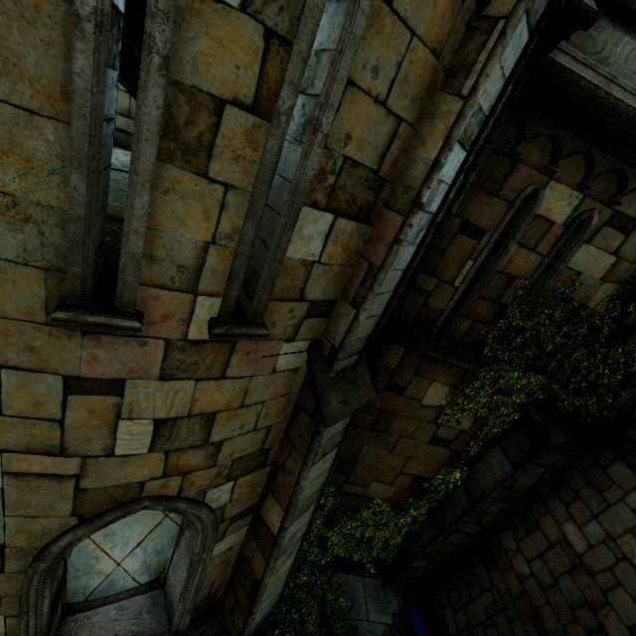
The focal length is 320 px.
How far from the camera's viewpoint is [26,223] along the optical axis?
1.91m

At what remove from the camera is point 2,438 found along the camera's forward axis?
8.54 feet

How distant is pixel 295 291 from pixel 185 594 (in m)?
5.12

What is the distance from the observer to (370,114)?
237 cm

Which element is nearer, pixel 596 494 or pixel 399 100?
pixel 399 100

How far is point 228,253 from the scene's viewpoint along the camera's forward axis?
2406 mm

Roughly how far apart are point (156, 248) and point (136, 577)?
22.6 ft

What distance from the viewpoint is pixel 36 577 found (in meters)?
3.33

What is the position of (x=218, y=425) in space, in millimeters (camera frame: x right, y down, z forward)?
(-1062, 1146, 3381)

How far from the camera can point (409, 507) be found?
674 centimetres

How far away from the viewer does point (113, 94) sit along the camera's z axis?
1849 millimetres

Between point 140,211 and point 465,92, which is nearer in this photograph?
point 140,211

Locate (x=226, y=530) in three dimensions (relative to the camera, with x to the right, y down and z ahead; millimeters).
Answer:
(-1341, 3096, 4641)

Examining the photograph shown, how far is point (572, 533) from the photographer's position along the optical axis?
5.09m

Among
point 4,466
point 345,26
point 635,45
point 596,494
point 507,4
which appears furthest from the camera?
point 596,494

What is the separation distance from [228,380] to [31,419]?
1.56 metres

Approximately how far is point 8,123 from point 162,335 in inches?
59.4

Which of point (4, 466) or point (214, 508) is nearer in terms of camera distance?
point (4, 466)

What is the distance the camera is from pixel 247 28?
1.73m

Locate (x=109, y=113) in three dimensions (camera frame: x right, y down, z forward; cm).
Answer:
(-120, -118, 184)

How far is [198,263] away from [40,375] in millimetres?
1490

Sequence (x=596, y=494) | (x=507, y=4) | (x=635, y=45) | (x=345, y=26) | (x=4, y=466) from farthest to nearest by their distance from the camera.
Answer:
1. (x=596, y=494)
2. (x=635, y=45)
3. (x=4, y=466)
4. (x=507, y=4)
5. (x=345, y=26)

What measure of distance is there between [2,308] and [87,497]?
81.1 inches
